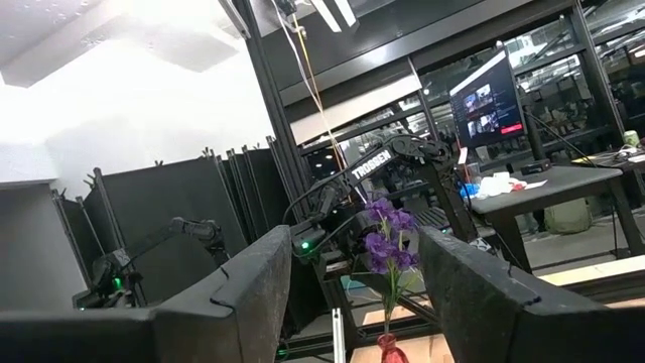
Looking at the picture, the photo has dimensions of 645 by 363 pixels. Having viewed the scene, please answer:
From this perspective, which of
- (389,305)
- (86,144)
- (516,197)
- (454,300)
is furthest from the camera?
(86,144)

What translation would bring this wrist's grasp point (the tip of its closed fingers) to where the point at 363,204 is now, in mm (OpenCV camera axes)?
(54, 24, 508)

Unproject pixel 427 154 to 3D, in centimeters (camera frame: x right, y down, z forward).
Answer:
(20.7, -5.6, 68.7)

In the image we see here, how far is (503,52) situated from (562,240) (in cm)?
278.5

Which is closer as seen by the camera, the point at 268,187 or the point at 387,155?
the point at 387,155

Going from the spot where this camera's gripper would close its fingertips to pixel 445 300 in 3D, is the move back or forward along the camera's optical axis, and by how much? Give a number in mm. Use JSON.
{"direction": "back", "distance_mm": 22}

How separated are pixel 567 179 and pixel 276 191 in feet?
7.666

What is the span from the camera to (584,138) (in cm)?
331.6

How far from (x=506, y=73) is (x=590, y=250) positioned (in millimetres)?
2461

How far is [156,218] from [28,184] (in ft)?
5.787

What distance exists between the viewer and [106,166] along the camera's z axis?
122.11 inches

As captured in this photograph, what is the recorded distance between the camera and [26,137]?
304.8 cm

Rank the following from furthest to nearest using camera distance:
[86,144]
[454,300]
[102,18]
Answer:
1. [86,144]
2. [102,18]
3. [454,300]

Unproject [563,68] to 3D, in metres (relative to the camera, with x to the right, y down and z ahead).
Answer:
(2.408, -1.166, 3.328)

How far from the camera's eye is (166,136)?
10.425ft

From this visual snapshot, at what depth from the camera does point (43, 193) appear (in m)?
3.128

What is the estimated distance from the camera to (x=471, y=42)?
337.4cm

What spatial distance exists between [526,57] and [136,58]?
12.977 ft

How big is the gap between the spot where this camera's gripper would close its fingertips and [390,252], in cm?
43.2

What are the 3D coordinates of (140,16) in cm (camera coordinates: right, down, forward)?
(-162.3, -141.8, 278.5)

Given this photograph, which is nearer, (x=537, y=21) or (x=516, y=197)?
(x=516, y=197)

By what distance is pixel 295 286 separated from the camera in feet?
10.087

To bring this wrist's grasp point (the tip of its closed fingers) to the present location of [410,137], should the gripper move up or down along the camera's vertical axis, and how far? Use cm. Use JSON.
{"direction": "up", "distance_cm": 11.2}

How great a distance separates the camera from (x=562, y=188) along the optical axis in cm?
110.3

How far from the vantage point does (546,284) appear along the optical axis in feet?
0.218

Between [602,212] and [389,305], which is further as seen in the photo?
[602,212]

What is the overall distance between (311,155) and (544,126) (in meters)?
2.519
